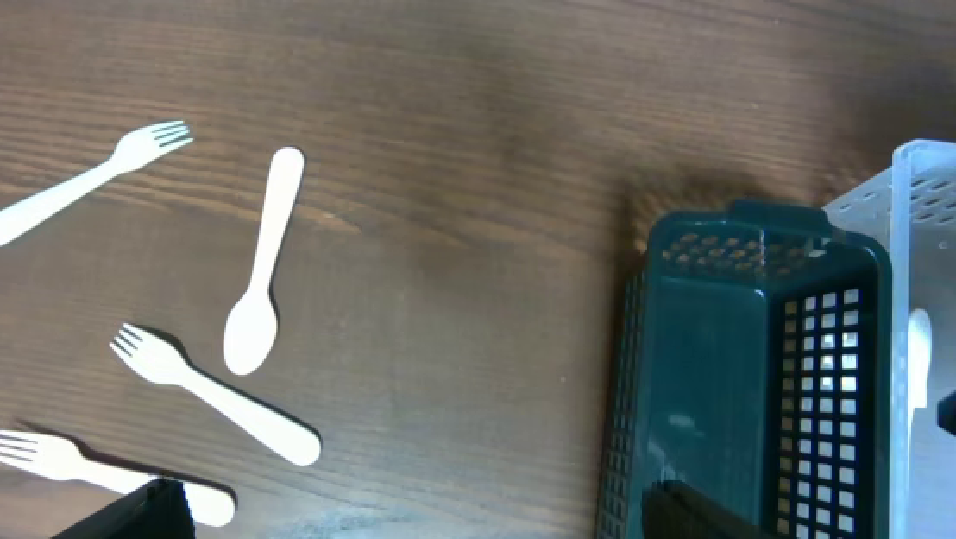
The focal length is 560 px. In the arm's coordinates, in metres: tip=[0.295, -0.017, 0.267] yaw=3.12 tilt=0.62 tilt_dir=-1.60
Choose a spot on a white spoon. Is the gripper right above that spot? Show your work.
White spoon: pixel (252, 320)
Where the gripper would land: (402, 433)
Error right in the picture ~ -0.102 m
Error up in the picture ~ 0.075 m
Picture right, in the arm's axes = (cos(yaw), sin(yaw)) = (cos(3.12), sin(3.12)) = (-1.000, 0.022)
Picture up, in the arm's axes = (-sin(yaw), cos(yaw)) = (-0.022, -1.000)
Move = error right * picture right + error up * picture up = -0.102 * (-1.000, 0.022) + 0.075 * (-0.022, -1.000) = (0.100, -0.077) m
New position = tip + move = (0.295, -0.017) + (0.100, -0.077) = (0.395, -0.094) m
Length of the move = sqrt(0.100**2 + (-0.077)**2) = 0.126 m
Lined up (within 0.02 m)? 0.126 >= 0.02, so no
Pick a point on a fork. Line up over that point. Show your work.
Fork: pixel (156, 139)
Where the gripper would land: (402, 433)
Error right in the picture ~ -0.177 m
Error up in the picture ~ 0.205 m
Picture right, in the arm's axes = (cos(yaw), sin(yaw)) = (cos(3.12), sin(3.12)) = (-1.000, 0.022)
Picture up, in the arm's axes = (-sin(yaw), cos(yaw)) = (-0.022, -1.000)
Move = error right * picture right + error up * picture up = -0.177 * (-1.000, 0.022) + 0.205 * (-0.022, -1.000) = (0.172, -0.209) m
New position = tip + move = (0.295, -0.017) + (0.172, -0.209) = (0.467, -0.226) m
Length of the move = sqrt(0.172**2 + (-0.209)**2) = 0.271 m
Already lined up (within 0.02 m)? 0.271 >= 0.02, so no
